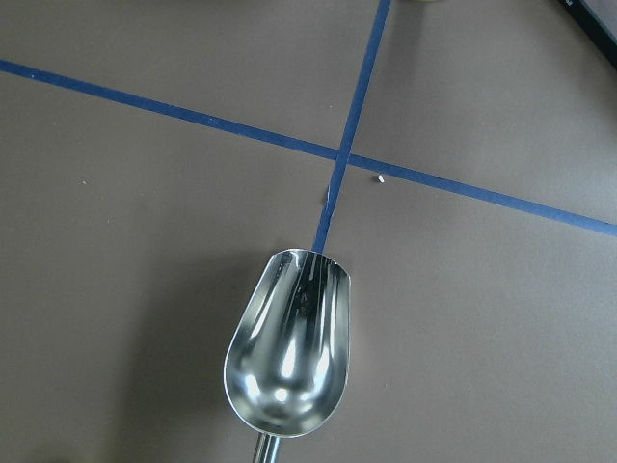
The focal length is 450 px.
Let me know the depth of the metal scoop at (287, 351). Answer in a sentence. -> The metal scoop at (287, 351) sits about 14.4 in away.
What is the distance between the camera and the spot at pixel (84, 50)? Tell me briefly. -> 15.9 in.
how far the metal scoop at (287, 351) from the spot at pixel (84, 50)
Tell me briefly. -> Straight line: 12.7 in.
